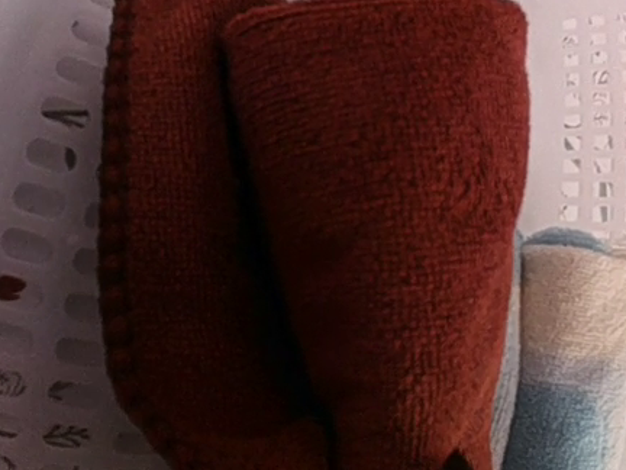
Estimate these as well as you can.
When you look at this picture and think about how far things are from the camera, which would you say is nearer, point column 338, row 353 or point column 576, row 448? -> point column 338, row 353
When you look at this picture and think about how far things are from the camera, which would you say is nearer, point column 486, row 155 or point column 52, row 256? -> point column 486, row 155
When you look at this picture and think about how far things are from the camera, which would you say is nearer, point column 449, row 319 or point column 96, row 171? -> point column 449, row 319
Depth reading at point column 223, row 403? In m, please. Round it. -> 0.07 m
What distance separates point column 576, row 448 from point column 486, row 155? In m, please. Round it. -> 0.11 m
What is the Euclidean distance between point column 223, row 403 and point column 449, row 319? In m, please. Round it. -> 0.03 m
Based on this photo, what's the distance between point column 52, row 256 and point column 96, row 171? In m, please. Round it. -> 0.02 m
